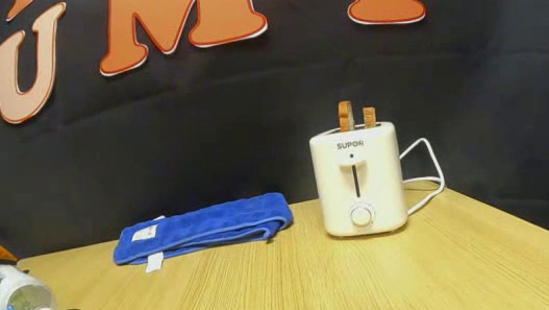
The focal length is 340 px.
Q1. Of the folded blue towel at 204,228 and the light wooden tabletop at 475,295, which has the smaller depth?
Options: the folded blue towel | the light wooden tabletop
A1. the light wooden tabletop

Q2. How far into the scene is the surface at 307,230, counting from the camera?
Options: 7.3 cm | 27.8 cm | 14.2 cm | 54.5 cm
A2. 54.5 cm

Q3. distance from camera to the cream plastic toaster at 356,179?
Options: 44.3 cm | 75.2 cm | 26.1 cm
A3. 44.3 cm

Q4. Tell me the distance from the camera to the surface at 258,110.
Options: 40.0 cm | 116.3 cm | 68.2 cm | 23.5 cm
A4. 68.2 cm

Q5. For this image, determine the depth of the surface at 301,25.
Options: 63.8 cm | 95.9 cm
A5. 63.8 cm

